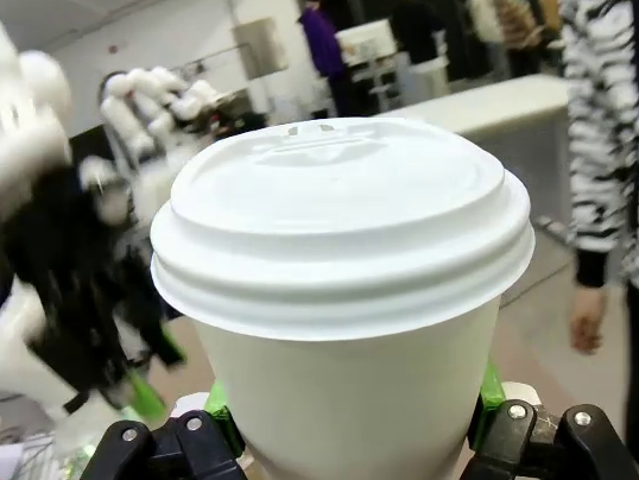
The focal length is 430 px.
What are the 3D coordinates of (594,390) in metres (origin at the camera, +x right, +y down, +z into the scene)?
(1.035, 0.569, 1.336)

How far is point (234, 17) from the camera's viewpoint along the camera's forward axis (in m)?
5.730

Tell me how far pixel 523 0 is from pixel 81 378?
4850 mm

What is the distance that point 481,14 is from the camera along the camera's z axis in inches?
173.98

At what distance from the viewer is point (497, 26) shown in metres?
4.262

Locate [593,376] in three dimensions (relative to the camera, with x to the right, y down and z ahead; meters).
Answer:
(1.061, 0.530, 1.392)

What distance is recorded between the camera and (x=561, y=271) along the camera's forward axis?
2.029m

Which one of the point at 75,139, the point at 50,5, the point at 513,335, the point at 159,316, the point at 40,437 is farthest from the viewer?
the point at 50,5

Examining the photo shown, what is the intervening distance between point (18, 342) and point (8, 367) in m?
0.046

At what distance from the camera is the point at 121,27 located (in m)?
5.345

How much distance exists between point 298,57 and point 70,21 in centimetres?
337.7

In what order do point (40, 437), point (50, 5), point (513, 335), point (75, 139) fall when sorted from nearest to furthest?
point (513, 335), point (40, 437), point (75, 139), point (50, 5)

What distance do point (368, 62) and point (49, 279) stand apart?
16.971 ft

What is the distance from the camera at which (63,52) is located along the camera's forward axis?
5.206 m

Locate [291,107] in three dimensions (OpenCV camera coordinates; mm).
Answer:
(-411, -1925, 6108)

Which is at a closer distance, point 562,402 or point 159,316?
point 159,316

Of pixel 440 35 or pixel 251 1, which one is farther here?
pixel 251 1

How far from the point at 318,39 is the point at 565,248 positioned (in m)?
2.961

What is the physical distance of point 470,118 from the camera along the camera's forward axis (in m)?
1.644

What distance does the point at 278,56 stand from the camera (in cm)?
603.8

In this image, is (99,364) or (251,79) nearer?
(99,364)

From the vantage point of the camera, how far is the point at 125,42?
5436 mm

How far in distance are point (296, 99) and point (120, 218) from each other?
628.7cm
